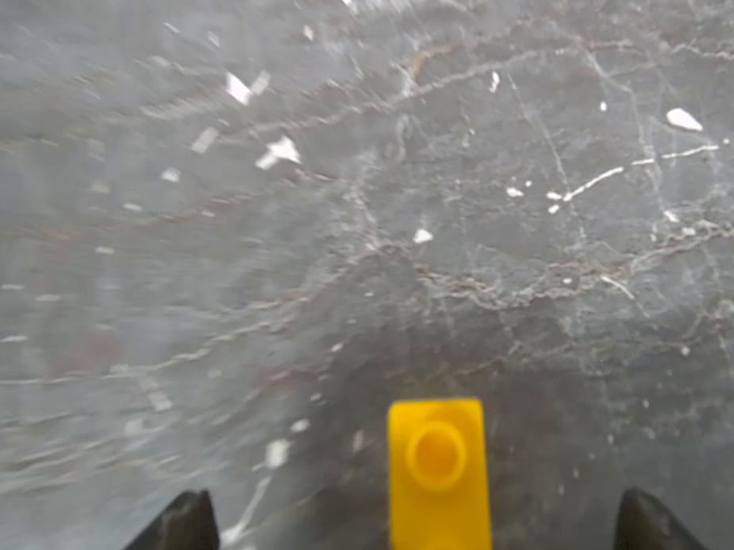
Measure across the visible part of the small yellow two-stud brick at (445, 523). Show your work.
Actual size ≈ 1.6 cm
Endpoints: (389, 525), (491, 522)
Apparent size = √((491 - 389)² + (525 - 522)²) = 102 px
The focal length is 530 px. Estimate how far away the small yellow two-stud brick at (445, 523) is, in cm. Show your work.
Depth = focal length × actual size / apparent size = 530 × 1.6 / 102 = 8.3 cm
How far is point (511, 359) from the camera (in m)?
0.129
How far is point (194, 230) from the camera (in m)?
0.144
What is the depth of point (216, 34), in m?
0.165
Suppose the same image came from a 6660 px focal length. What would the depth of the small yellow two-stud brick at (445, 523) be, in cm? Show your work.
Depth = focal length × actual size / apparent size = 6660 × 1.6 / 102 = 104.5 cm
